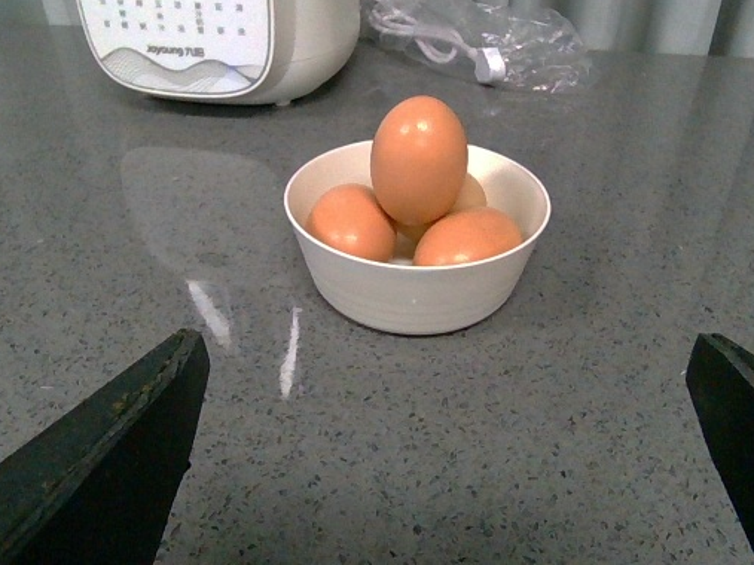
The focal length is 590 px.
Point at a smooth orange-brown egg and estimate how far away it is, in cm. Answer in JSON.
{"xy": [475, 234], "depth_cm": 24.7}
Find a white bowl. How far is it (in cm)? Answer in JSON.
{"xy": [385, 296], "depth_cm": 23.3}
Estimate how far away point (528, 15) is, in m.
0.531
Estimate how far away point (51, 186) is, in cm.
36.6
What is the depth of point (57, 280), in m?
0.284
